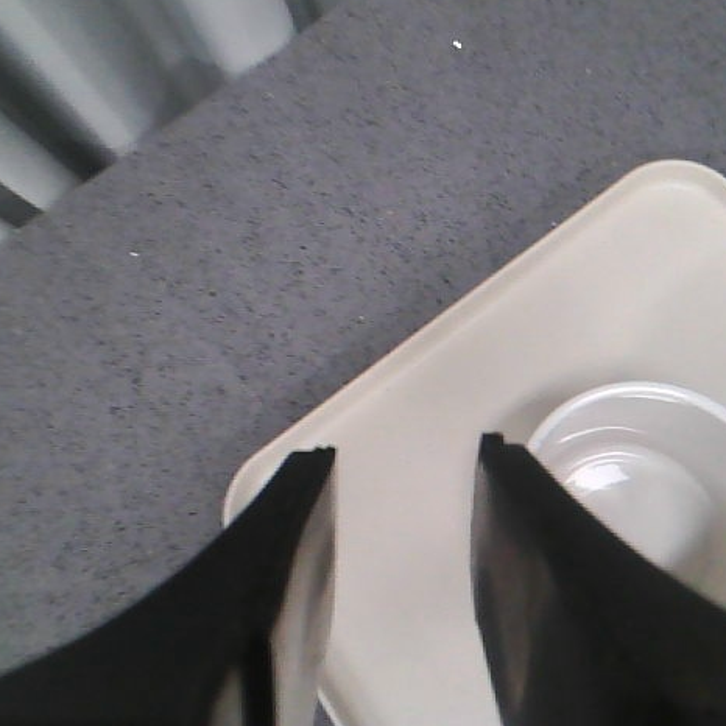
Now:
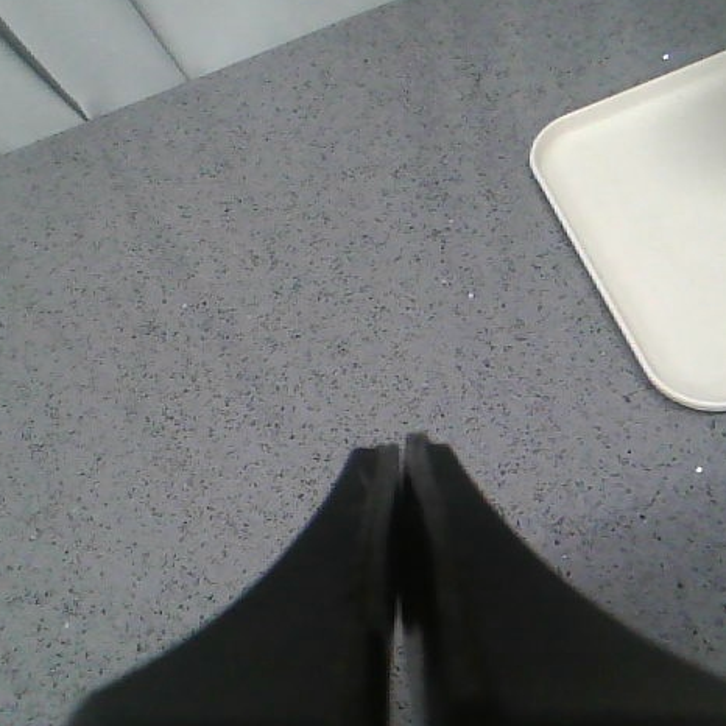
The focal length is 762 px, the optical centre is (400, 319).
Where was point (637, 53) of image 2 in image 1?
[326, 318]
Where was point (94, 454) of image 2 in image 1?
out of view
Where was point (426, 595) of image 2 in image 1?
on the gripper
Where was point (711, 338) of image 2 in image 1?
out of view
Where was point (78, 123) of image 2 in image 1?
out of view
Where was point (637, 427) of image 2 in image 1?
out of view
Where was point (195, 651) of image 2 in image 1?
on the gripper
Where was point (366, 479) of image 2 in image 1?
on the gripper
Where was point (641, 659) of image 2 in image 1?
on the gripper
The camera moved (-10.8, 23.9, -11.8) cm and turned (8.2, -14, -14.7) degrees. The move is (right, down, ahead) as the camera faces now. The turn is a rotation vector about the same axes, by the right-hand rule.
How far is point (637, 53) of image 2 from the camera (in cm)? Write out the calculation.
Same point in image 1: (326, 318)
Lens distortion: small
With the camera's turn undone = (326, 318) rotated by (-8.2, 14, 14.7) degrees = (500, 432)
Shift in y = 432 − 53 = 379 px
Pixels from centre = 432 − 319 = 113 px
Depth = (focal length × move down − pixels from centre × move ahead) ÷ shift = (762 × 23.9 − 113 × (-11.8)) ÷ 379 = (18211.8 − (-1333.4)) ÷ 379 = 19545.2 ÷ 379 = 51.6 cm
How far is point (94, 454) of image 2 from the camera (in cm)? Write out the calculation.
Same point in image 1: out of view, so can't triangulate
Depth ≈ 45.8 cm
